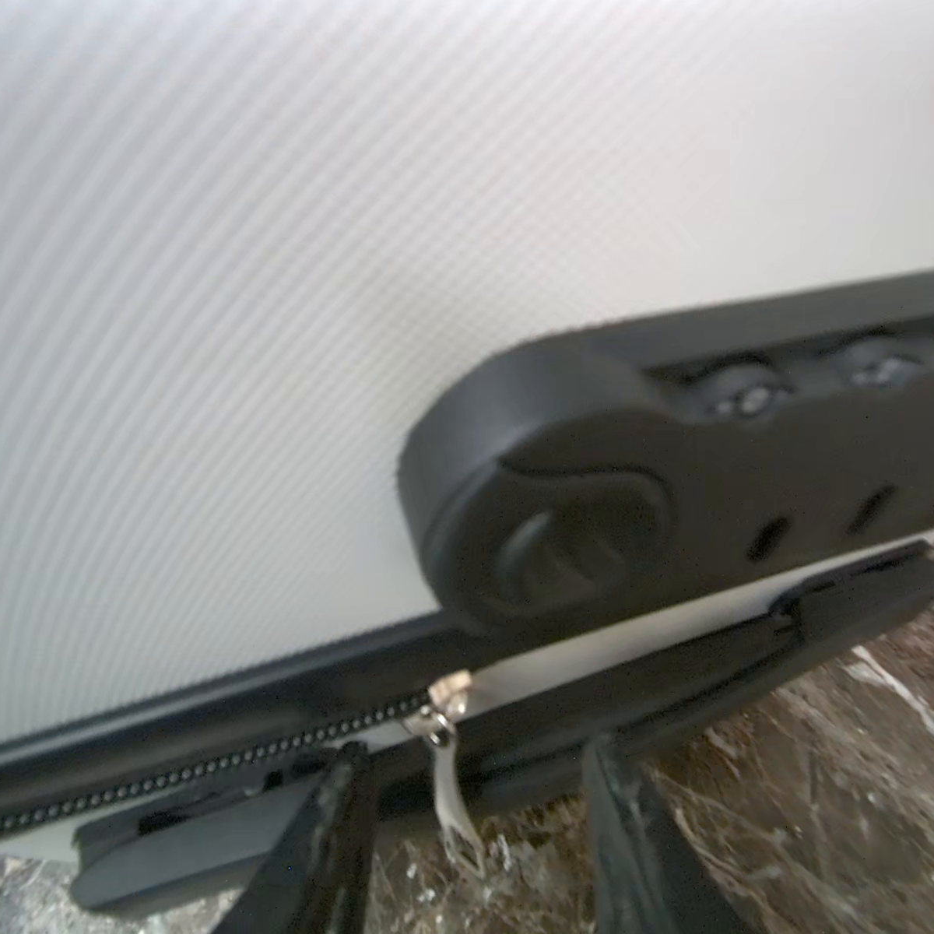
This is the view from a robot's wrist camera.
| wrist-cam end effector alignment to the black corner guard seen at column 182, row 847 | 2.1 inches to the left / 0.4 inches down. |
